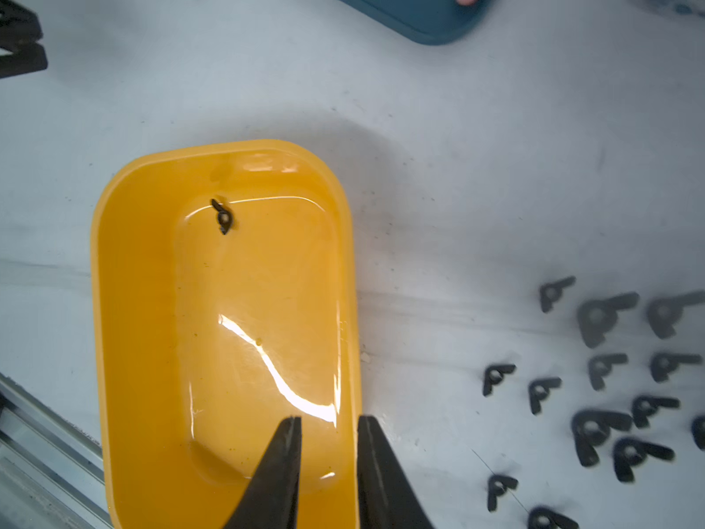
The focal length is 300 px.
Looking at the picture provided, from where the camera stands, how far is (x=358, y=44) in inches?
8.63

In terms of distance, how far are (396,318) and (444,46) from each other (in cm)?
18.3

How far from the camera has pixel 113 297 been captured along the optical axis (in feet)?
0.604

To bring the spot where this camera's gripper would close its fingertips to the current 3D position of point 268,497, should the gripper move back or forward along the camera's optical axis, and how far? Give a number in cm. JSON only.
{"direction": "back", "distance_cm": 3.3}

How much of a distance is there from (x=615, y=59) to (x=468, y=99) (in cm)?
9.1

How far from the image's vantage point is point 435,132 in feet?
0.706

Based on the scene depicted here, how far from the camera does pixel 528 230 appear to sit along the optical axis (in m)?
0.211

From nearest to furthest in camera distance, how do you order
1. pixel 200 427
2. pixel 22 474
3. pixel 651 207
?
1. pixel 651 207
2. pixel 200 427
3. pixel 22 474

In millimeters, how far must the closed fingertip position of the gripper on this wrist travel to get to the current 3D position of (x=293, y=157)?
130

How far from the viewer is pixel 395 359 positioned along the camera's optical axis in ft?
0.725

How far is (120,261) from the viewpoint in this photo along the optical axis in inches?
7.43

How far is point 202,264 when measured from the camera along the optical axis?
0.231 meters

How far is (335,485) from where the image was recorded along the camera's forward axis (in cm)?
22.2

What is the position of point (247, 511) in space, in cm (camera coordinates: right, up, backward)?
(-2.2, -4.7, -5.9)

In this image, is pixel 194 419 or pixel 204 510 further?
pixel 194 419

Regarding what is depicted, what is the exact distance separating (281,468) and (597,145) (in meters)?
0.252

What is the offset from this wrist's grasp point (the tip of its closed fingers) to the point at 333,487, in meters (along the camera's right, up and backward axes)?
(-0.009, -0.105, -0.127)

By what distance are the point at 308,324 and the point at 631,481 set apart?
0.235 meters

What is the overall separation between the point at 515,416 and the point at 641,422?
74mm

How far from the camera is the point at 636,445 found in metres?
0.205

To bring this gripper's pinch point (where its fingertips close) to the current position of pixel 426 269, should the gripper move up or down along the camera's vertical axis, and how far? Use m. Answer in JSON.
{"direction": "up", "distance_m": 0.048}

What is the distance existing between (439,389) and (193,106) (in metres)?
0.281

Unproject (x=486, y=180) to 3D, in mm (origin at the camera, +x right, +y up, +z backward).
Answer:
(92, 54, -213)

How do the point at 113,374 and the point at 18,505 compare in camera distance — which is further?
the point at 18,505

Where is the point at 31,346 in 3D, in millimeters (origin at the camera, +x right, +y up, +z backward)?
(-296, -70, -251)

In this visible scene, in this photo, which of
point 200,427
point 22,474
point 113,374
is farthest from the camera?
point 22,474
